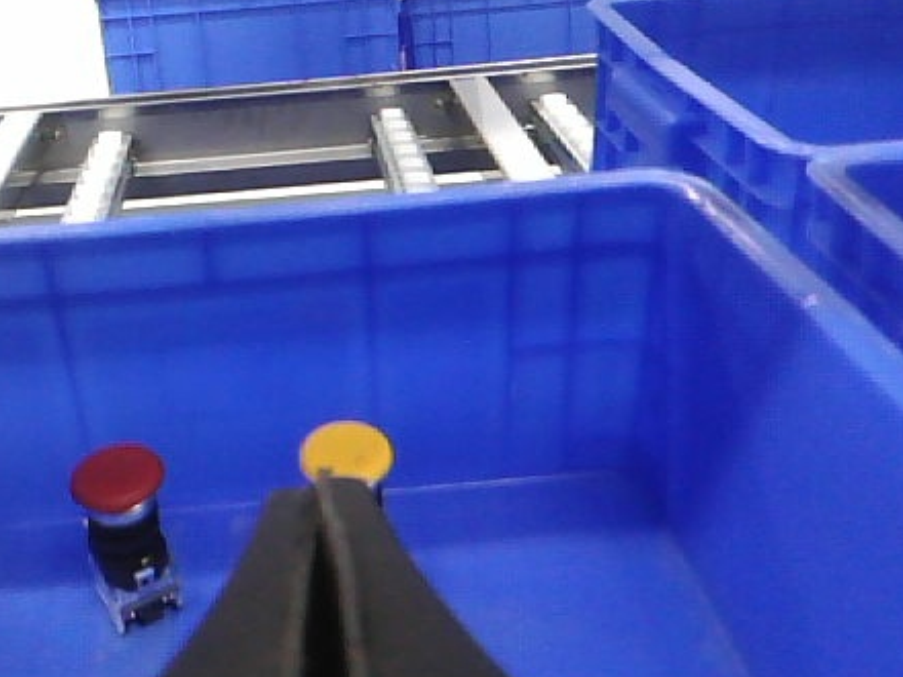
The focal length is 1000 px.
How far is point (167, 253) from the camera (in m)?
0.424
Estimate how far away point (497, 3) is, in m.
1.583
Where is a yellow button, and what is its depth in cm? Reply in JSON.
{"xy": [349, 450], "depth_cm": 40.6}
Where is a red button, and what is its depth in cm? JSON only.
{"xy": [115, 476], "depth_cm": 40.5}
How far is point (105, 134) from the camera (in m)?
1.021
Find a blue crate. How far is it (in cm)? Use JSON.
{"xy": [280, 31], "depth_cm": 132.9}
